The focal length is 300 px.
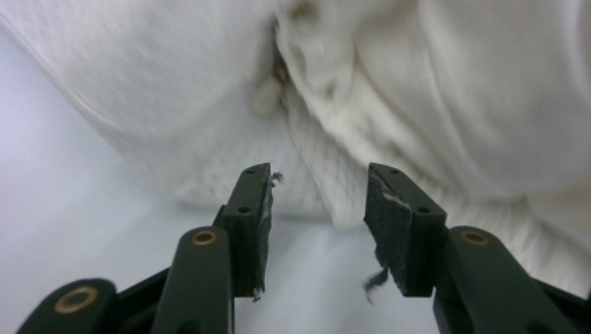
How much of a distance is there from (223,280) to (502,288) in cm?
5.0

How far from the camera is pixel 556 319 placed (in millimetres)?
46

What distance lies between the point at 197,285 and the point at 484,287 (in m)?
0.05

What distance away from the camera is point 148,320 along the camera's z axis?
0.06 meters

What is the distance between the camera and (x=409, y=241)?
71 mm

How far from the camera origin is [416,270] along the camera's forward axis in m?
0.07

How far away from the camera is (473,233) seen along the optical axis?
6.8cm

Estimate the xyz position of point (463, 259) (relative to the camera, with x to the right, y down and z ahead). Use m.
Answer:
(0.033, 0.018, 0.059)

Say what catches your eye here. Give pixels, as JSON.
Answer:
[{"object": "cloth", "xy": [452, 89]}]

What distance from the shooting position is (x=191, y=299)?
2.11 inches

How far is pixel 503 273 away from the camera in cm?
5.5

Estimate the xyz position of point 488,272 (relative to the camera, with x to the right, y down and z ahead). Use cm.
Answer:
(3.6, 1.9, 5.6)

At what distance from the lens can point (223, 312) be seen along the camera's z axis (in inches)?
2.03

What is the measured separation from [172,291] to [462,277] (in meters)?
0.05
